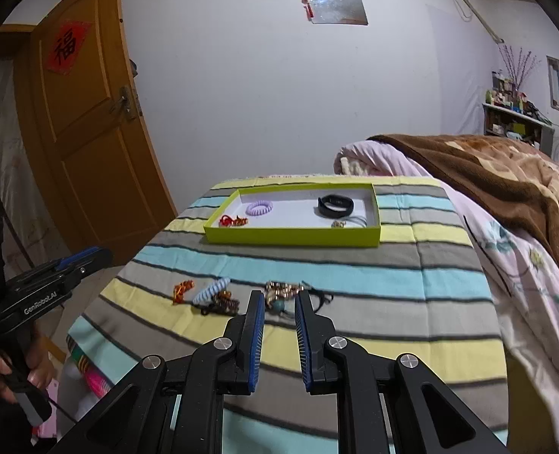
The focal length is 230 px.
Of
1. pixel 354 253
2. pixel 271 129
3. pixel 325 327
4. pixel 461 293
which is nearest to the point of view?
pixel 325 327

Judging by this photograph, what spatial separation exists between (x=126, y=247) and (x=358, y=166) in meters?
1.39

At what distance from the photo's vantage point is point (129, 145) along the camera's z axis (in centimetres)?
93.6

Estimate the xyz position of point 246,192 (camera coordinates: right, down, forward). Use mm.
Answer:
(-70, -75, 497)

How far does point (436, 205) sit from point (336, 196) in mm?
196

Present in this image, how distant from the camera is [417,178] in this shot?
0.47 m

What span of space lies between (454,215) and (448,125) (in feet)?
5.84

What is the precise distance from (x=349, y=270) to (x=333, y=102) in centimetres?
134.9

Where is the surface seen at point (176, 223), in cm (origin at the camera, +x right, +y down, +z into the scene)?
(-23.0, -0.9, 48.9)

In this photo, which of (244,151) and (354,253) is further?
(244,151)

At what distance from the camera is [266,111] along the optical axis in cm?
128.6

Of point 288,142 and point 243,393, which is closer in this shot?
point 243,393

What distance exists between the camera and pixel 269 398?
0.17 metres

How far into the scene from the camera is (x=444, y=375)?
0.458 feet

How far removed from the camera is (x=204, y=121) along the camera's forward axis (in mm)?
1263

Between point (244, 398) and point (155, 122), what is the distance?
151.3cm

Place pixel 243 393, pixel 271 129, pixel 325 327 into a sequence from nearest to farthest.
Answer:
pixel 243 393, pixel 325 327, pixel 271 129

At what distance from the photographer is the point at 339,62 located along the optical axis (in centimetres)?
116.1

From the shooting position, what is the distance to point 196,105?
1204 millimetres

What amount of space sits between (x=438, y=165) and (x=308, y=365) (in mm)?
730

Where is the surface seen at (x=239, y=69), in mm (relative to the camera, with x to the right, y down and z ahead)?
(-231, -924, 1126)

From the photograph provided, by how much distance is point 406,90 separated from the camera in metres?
1.29
